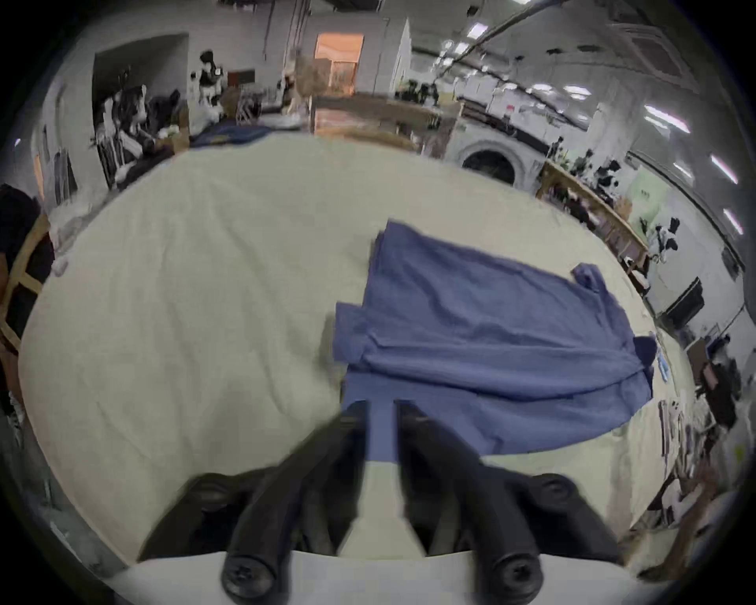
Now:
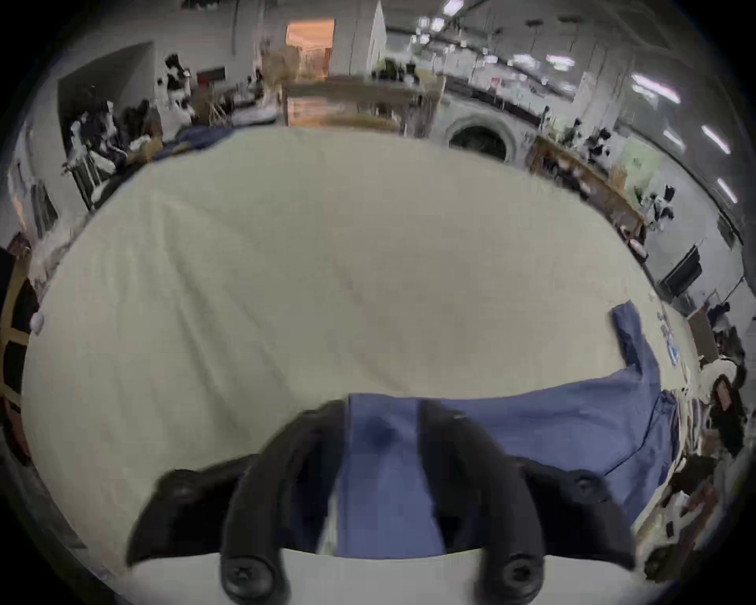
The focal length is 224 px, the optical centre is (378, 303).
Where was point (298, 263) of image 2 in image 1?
[329, 238]
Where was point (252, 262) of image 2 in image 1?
[291, 233]
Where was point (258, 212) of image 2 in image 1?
[296, 199]
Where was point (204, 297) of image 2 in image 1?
[249, 252]
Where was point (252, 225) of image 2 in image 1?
[291, 208]
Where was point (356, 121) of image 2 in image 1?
[376, 137]
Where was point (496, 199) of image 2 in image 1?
[496, 214]
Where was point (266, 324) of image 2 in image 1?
[301, 275]
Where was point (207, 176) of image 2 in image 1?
[247, 166]
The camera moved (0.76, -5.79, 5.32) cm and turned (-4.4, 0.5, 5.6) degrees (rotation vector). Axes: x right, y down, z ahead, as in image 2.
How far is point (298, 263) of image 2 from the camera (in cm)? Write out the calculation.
Match in image 1: (329, 238)
Lens distortion: small
With the camera's turn undone = (329, 238) rotated by (4.4, -0.5, -5.6) degrees = (319, 224)
Disparity in y = 224 − 263 = -39 px
Pixels from centre = 224 − 303 = -79 px
Depth = (focal length × move down − pixels from centre × move ahead) / disparity = (224 × (-5.79) − (-79) × 5.32) / (-39) = (-1296.96 − (-420.28)) / (-39) = -876.68 / (-39) = 22.5 cm
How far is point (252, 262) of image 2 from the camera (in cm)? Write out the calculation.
Match in image 1: (291, 233)
Lens distortion: too large to triangulate
Depth by eye ≈ 21.2 cm
